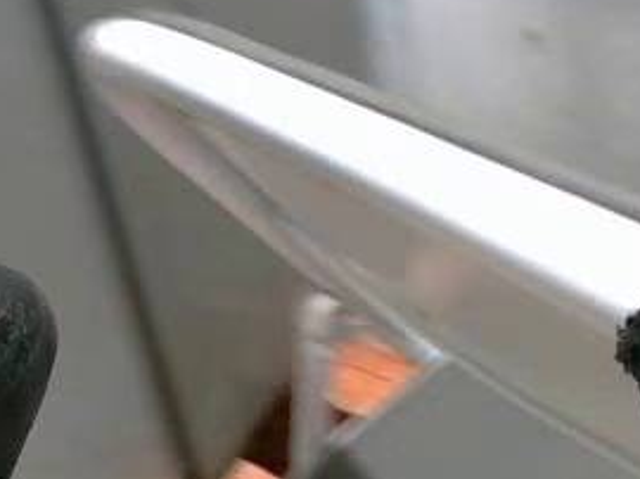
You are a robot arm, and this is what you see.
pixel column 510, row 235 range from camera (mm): 208
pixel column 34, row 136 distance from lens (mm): 588
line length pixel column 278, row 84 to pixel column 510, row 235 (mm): 91
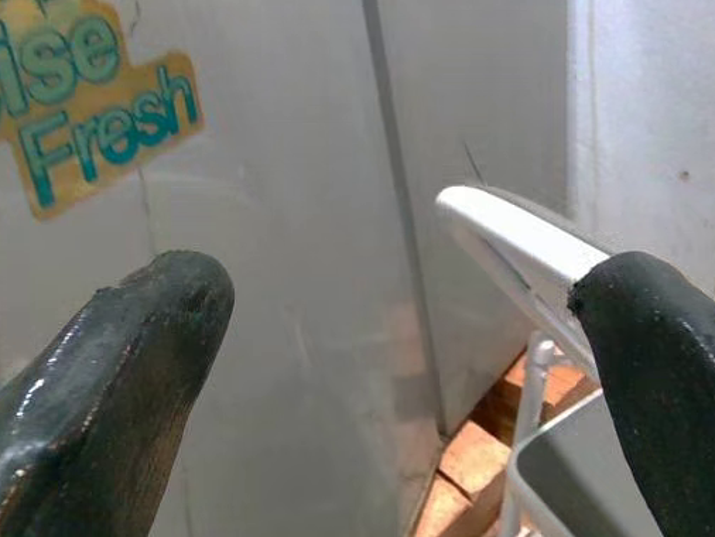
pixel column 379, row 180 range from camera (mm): 569
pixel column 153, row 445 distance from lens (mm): 75
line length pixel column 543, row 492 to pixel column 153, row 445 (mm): 537
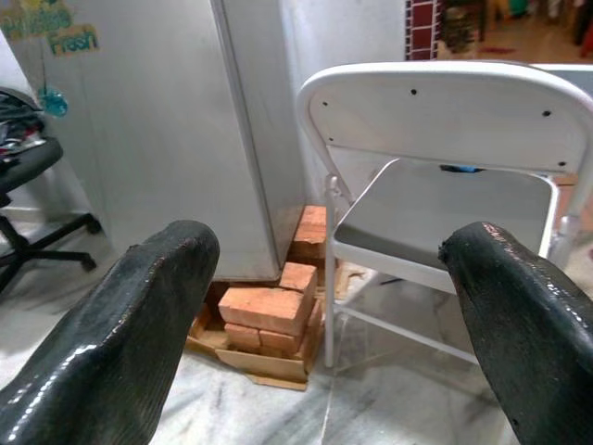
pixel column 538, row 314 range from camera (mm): 66
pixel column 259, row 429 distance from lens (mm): 855
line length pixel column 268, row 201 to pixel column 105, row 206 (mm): 406
